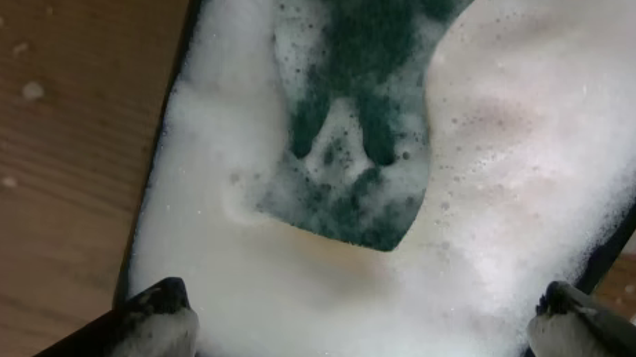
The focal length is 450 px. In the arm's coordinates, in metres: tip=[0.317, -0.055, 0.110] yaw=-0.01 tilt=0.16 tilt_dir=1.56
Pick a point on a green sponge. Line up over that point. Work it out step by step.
Green sponge: at (362, 90)
Spot straight below the gripper: (363, 153)
Offset right in the image ≈ -0.001 m
Offset up in the image ≈ 0.028 m
Image right, in the arm's axes = (cos(yaw), sin(yaw)) = (cos(-0.01), sin(-0.01)) = (1.000, -0.010)
Image up, in the arm's axes = (-sin(yaw), cos(yaw)) = (0.010, 1.000)
Move = offset right × image right + offset up × image up = -0.001 × (1.000, -0.010) + 0.028 × (0.010, 1.000) = (-0.001, 0.028) m
New position = tip + move = (0.317, -0.055) + (-0.001, 0.028) = (0.316, -0.027) m
Length of the move = √((-0.001)² + 0.028²) = 0.028 m
Lined up already (within 0.02 m)? 0.028 ≥ 0.02, so no
